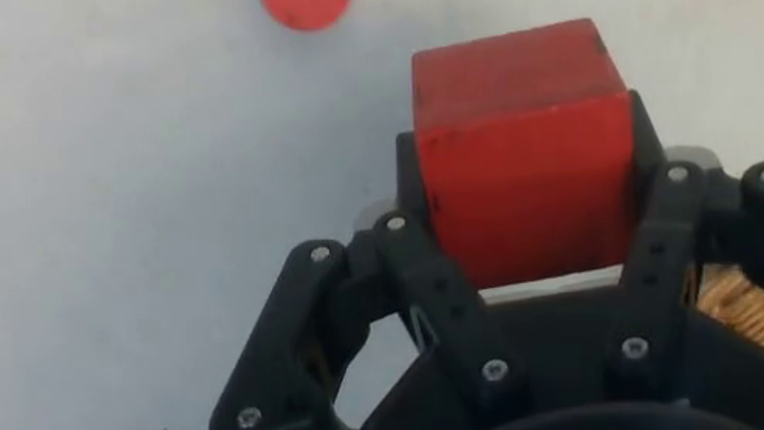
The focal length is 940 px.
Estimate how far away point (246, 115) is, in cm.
37.6
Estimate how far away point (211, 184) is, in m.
0.393
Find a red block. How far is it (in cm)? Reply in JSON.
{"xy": [523, 113], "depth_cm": 18.6}
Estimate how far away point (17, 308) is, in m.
0.425
